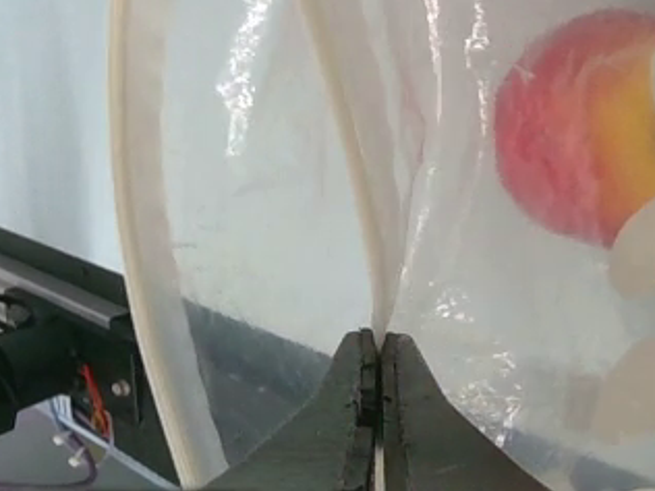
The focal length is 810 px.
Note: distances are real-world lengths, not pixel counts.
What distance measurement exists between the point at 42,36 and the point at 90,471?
14.98 inches

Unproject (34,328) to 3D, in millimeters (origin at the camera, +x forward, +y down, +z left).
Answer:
(699, 69, 244)

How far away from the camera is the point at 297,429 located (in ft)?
0.32

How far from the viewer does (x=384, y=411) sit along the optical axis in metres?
0.11

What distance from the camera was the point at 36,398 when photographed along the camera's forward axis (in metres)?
0.67

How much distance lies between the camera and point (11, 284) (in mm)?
778

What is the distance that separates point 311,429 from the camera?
3.83 inches

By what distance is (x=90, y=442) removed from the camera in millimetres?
736

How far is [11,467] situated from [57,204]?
33.0cm

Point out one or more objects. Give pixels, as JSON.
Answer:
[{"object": "red-yellow fruit", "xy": [587, 143]}, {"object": "pale zipper", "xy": [141, 164]}]

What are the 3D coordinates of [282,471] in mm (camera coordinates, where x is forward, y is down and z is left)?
(85, 23, 5)

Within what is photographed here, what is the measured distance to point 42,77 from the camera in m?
0.66

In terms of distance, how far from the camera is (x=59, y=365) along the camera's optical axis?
68.5 centimetres
